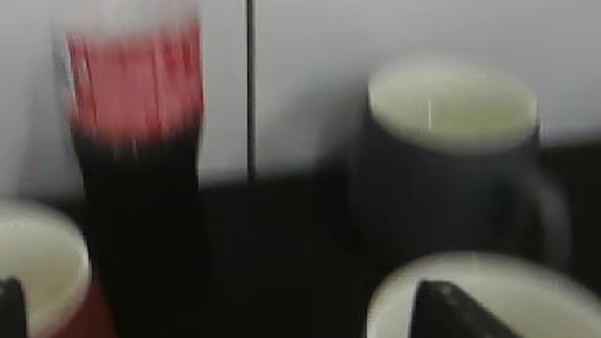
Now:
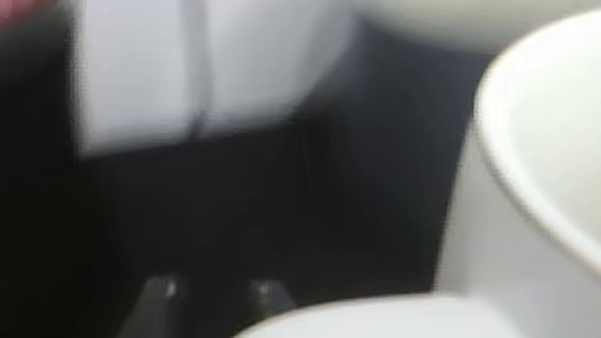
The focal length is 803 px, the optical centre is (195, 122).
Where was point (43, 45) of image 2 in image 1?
[187, 147]
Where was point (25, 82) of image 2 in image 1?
[181, 168]
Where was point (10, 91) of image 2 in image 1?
[173, 173]
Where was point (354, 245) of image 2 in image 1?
[353, 257]
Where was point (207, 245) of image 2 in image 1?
[264, 255]
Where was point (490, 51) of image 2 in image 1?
[431, 152]
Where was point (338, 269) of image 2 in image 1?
[343, 272]
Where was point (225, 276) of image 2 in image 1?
[276, 274]
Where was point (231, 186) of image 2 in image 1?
[276, 218]
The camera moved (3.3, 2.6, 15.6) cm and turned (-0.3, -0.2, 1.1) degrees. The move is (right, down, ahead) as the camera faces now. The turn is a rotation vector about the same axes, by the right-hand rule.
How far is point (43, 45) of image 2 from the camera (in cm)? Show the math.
Same point in image 1: (187, 147)
Lens distortion: small
With the camera's turn undone = (187, 147) rotated by (0.3, 0.2, -1.1) degrees = (190, 143)
Parallax in x = 190 − 43 = 147 px
Pixels from centre = 190 − 195 = -5 px
Depth = (focal length × move right − pixels from centre × move ahead) ÷ parallax = (803 × 3.3 − (-5) × 15.6) ÷ 147 = (2649.9 − (-78)) ÷ 147 = 2727.9 ÷ 147 = 18.6 cm
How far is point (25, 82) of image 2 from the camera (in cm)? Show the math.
Same point in image 1: (181, 168)
Lens distortion: small
With the camera's turn undone = (181, 168) rotated by (0.3, 0.2, -1.1) degrees = (185, 164)
Parallax in x = 185 − 25 = 160 px
Pixels from centre = 185 − 195 = -10 px
Depth = (focal length × move right − pixels from centre × move ahead) ÷ parallax = (803 × 3.3 − (-10) × 15.6) ÷ 160 = (2649.9 − (-156)) ÷ 160 = 2805.9 ÷ 160 = 17.5 cm
